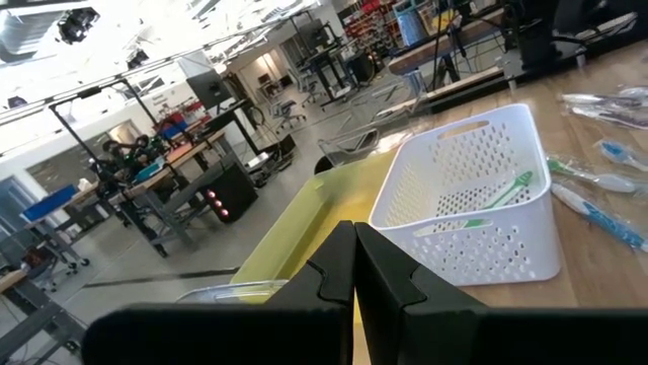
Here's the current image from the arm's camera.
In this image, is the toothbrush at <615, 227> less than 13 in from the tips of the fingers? yes
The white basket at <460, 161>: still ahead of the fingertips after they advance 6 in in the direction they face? yes
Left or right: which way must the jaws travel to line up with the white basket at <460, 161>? right
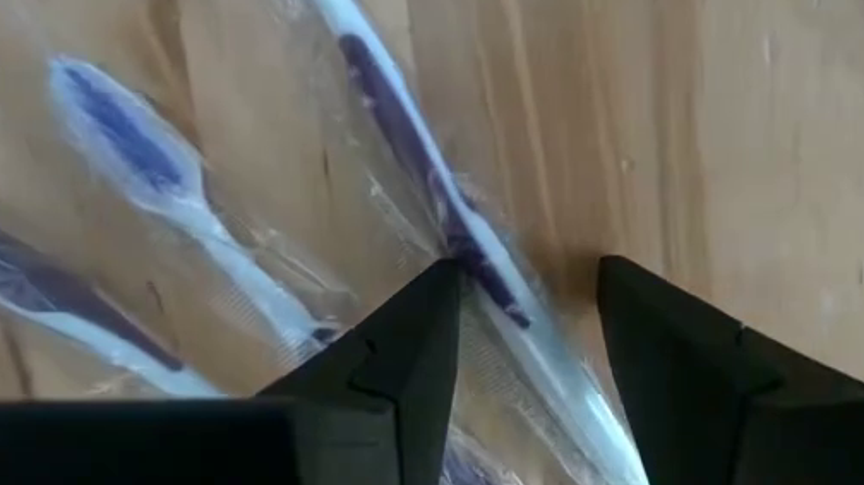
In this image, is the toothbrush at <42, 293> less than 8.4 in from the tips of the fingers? yes
